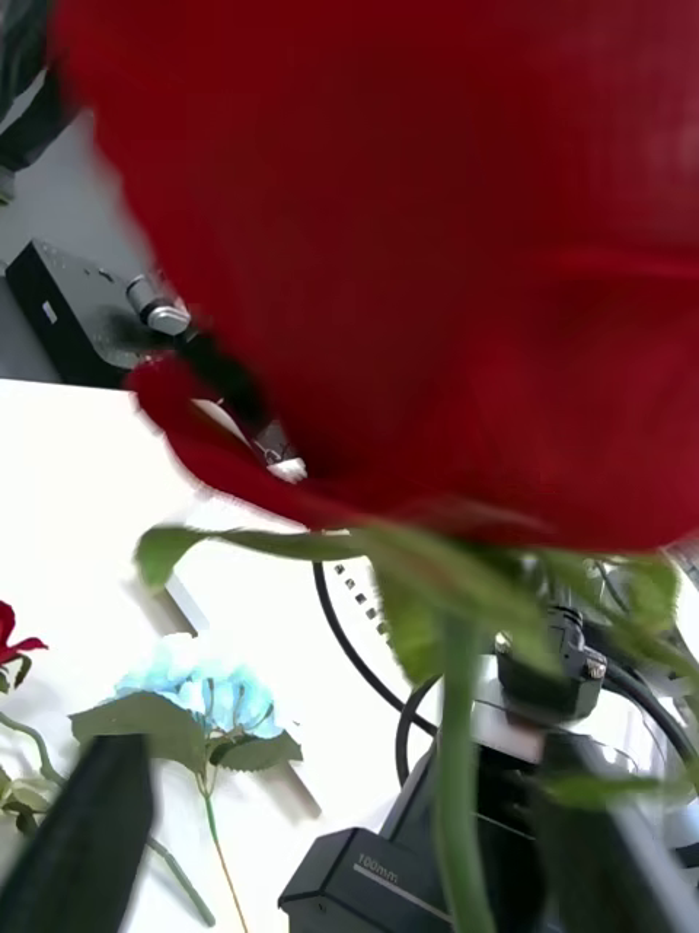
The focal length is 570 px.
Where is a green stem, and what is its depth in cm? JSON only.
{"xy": [47, 768], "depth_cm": 38.1}
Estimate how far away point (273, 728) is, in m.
0.464
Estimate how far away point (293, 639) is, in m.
0.722
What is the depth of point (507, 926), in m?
0.150
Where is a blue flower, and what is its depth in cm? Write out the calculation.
Location: (185, 672)
Opposite edges: (146, 661), (272, 710)
Apparent size = √((272 − 146)² + (710 − 661)²) = 135 px
True size ≈ 11.0 cm
Depth = focal length × true size / apparent size = 570 × 11.0 / 135 = 46.4 cm
